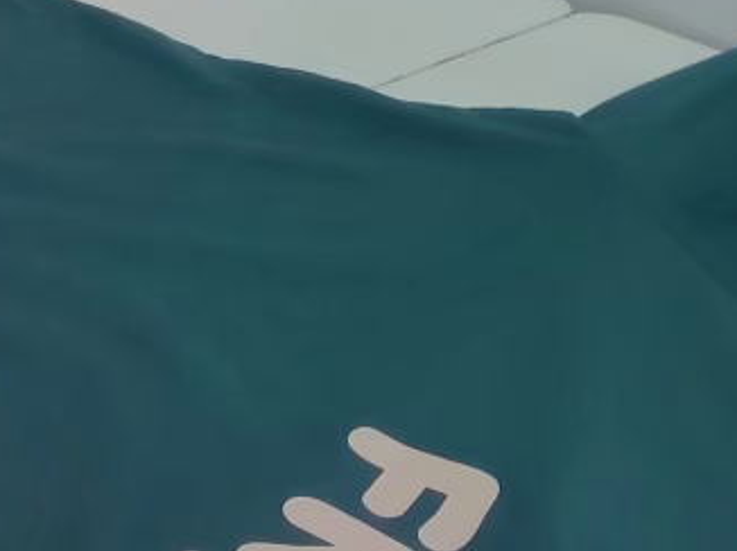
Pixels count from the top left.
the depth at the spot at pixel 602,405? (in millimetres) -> 439 mm
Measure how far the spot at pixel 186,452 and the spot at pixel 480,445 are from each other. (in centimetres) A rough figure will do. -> 9 cm
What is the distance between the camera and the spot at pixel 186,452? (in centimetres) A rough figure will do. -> 39 cm
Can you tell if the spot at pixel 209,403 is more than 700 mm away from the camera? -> no
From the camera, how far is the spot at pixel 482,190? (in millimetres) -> 554 mm
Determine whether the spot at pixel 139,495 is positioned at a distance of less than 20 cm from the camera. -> no
